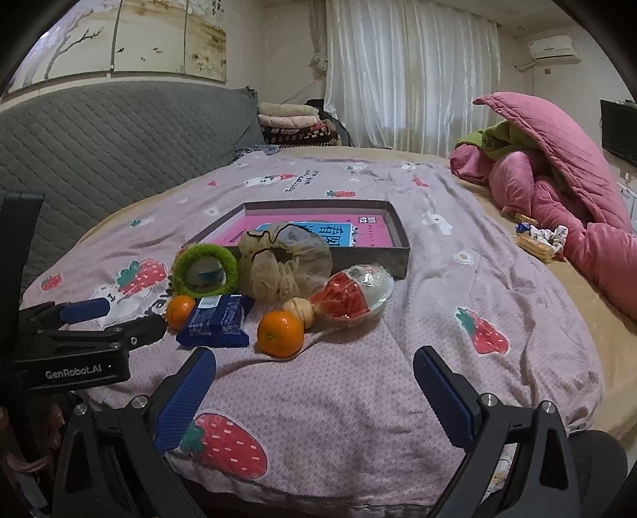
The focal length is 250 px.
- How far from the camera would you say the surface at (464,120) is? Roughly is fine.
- 2.0 meters or so.
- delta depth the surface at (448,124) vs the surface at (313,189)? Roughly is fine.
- I'd say 1.5 meters.
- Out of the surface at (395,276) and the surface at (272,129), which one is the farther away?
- The surface at (272,129) is the more distant one.
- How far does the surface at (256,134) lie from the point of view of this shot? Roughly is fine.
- It's roughly 1.6 meters from the lens.
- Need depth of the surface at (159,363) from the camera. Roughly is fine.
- Roughly 0.2 meters from the viewpoint.
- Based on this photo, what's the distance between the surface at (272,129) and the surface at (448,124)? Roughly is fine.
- Looks like 2.0 meters.
